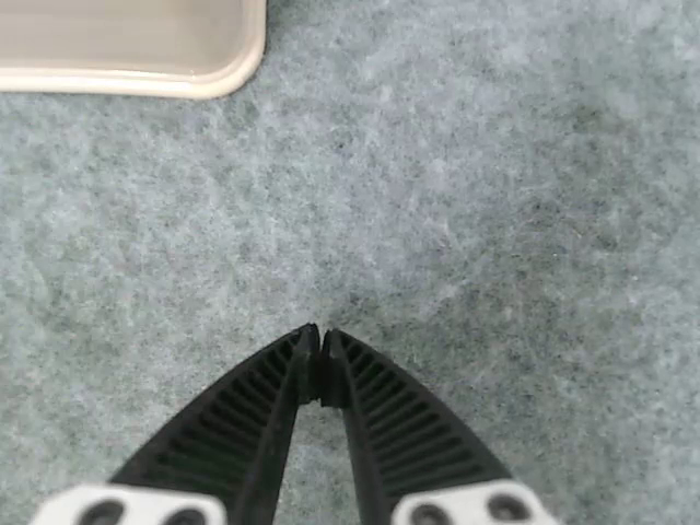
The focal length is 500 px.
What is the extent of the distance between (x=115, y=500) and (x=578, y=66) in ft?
0.524

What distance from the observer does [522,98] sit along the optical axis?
150 mm

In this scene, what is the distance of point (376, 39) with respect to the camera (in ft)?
0.489

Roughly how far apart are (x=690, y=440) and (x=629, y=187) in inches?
2.93

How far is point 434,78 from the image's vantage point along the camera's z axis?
15.0 centimetres

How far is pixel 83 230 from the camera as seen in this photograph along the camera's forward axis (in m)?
0.145

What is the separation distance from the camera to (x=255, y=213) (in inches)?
5.72

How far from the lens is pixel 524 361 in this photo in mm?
142

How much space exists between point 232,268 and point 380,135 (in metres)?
0.059

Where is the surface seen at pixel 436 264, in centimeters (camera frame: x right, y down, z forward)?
(2.7, 0.2, 14.5)

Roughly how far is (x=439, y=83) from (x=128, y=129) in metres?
0.093

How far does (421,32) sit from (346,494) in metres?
0.136

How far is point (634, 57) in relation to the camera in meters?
0.151

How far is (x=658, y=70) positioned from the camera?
15.0cm

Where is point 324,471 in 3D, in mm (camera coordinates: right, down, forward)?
(-6, 60, 140)

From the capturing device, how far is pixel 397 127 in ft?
0.487

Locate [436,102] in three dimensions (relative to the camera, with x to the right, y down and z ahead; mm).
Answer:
(28, -47, 149)

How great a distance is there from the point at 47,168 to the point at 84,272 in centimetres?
3.3
